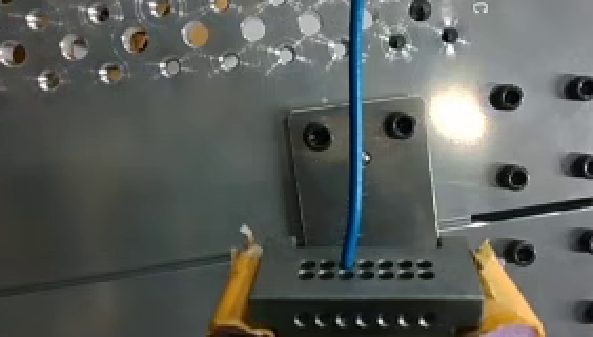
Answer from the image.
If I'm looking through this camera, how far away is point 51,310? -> About 0.232m
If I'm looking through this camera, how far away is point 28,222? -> About 0.228m
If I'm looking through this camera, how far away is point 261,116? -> About 0.228m
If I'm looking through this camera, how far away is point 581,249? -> About 0.239m
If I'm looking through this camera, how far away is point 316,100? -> About 0.228m
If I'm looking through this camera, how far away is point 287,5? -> About 0.224m
